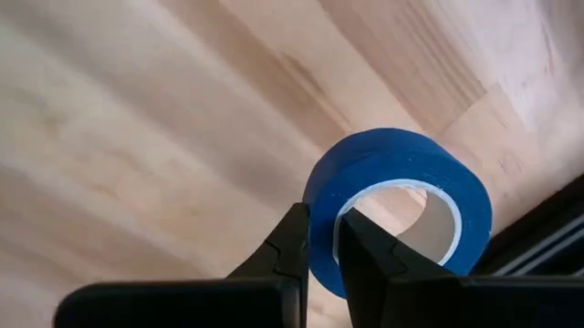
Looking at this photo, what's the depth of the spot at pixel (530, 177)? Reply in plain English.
Depth: 0.183 m.
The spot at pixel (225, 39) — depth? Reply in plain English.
Somewhere near 0.119 m.
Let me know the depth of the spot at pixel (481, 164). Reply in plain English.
The camera is 0.172 m from the spot at pixel (481, 164).
